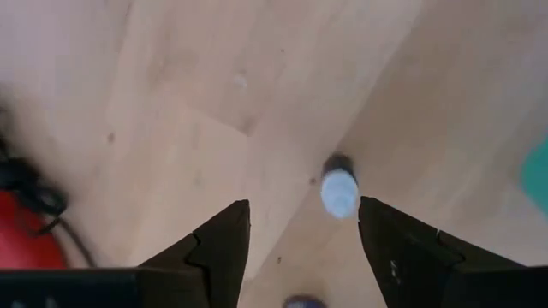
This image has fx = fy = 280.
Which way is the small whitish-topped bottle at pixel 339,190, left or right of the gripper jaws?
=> right
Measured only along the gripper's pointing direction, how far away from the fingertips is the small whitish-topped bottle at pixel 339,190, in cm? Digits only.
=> 3.1
